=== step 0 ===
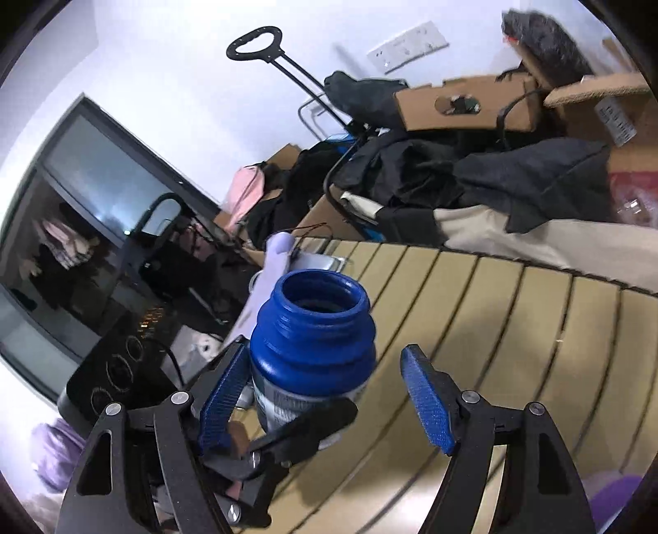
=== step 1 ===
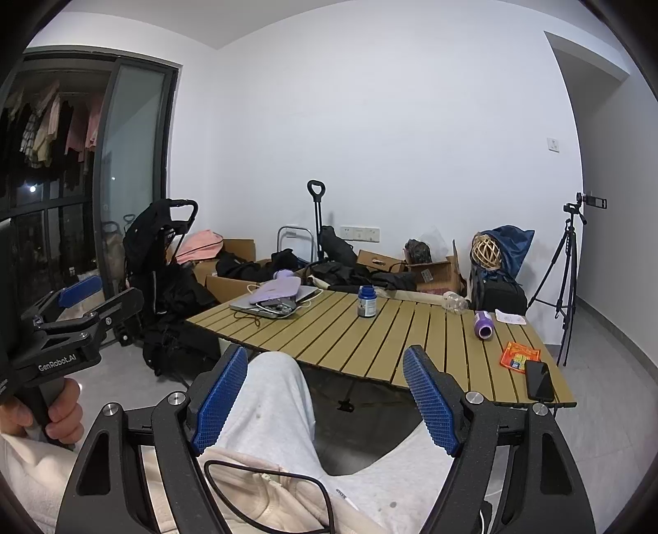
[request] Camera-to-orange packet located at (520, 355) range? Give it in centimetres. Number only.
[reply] 52.2
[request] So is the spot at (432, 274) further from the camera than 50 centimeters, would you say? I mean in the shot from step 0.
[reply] no
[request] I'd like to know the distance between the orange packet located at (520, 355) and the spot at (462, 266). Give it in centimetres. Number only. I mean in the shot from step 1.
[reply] 88.3
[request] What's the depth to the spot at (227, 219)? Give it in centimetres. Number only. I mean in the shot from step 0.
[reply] 155.0
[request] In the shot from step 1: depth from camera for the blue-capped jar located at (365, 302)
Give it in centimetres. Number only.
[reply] 80.8
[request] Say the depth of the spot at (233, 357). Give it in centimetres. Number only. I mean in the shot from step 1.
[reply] 10.4
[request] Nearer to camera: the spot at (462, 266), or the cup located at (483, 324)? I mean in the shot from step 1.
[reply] cup located at (483, 324)
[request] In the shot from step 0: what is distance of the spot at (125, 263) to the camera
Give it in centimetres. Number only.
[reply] 73.3
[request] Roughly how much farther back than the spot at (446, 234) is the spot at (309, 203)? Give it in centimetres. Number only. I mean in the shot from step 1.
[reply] 31.3
